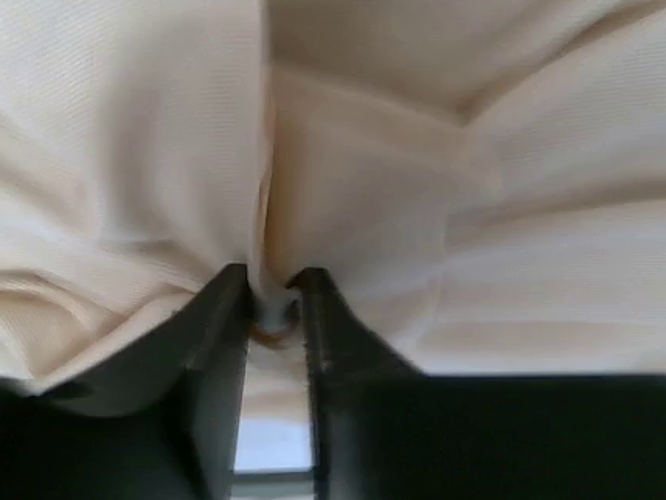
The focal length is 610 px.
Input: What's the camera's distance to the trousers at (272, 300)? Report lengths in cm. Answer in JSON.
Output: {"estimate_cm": 15.6}
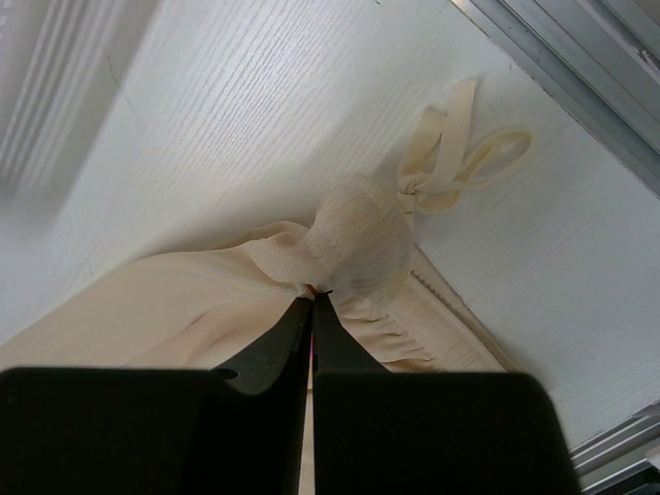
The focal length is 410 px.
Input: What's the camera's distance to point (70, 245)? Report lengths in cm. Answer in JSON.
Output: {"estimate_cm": 29.4}
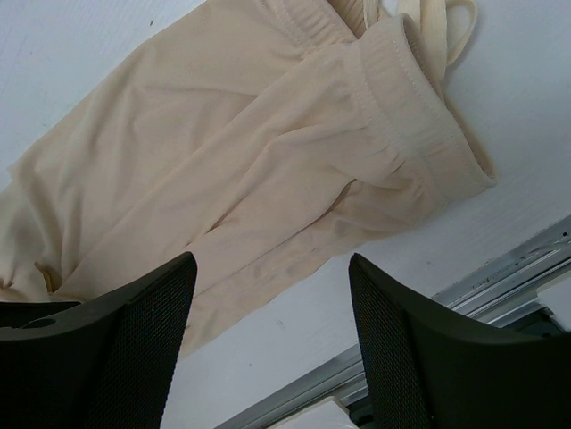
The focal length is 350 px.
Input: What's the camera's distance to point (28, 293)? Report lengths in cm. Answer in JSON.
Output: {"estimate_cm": 39.2}
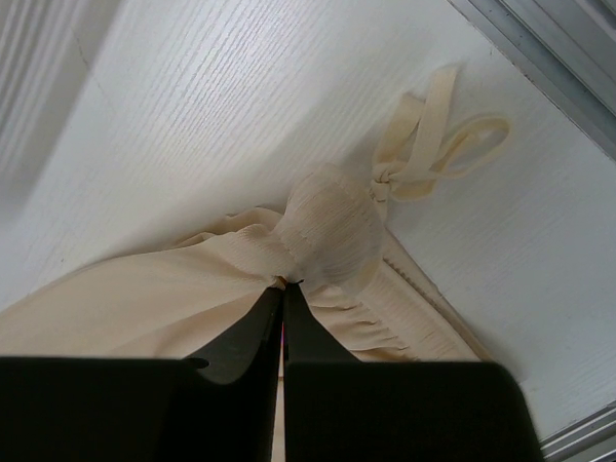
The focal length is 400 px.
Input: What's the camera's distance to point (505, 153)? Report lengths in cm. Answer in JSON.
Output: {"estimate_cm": 22.8}
